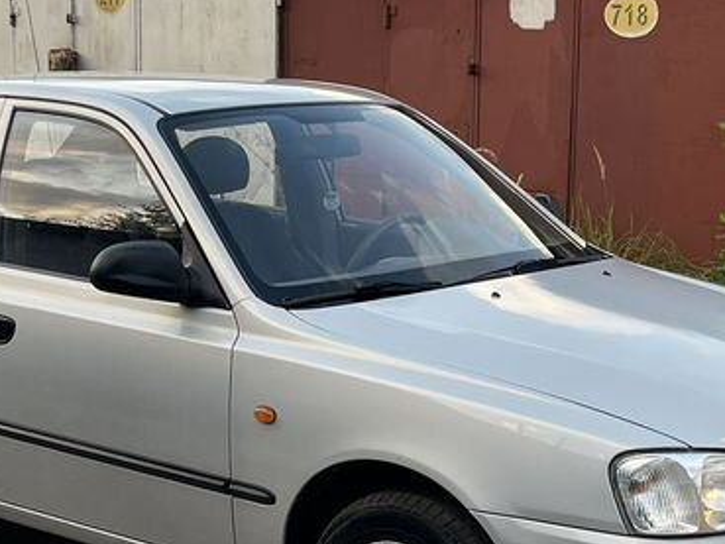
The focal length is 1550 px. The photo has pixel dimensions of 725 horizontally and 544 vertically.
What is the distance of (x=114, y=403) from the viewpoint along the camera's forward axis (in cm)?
447

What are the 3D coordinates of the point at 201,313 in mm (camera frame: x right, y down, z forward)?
(-451, 115, 4319)

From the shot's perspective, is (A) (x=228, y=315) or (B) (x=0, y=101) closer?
(A) (x=228, y=315)

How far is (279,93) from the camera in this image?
516cm

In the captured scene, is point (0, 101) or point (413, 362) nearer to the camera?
point (413, 362)

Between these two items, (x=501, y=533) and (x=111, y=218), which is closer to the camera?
(x=501, y=533)

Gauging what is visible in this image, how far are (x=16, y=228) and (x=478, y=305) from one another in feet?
5.11

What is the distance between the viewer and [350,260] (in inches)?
179

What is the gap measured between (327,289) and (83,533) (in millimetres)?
1099

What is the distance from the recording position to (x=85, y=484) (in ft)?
15.1

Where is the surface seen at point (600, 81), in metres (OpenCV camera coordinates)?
(1.69, -1.35, 11.07)

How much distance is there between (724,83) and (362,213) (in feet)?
20.7

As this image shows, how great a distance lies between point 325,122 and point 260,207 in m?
0.59

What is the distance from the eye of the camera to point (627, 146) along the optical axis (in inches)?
433

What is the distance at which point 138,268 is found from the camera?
4.23 metres

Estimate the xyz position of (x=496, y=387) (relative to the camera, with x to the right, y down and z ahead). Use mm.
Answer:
(325, 283, 3783)

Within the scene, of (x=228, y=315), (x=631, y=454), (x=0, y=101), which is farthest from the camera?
(x=0, y=101)

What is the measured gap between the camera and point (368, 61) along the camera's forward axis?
40.7ft

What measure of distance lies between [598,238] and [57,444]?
693 cm

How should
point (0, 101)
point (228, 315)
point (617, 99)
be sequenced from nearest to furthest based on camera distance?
1. point (228, 315)
2. point (0, 101)
3. point (617, 99)

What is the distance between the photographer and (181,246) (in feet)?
14.7

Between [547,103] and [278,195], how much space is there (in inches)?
275

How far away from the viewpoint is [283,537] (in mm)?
4158
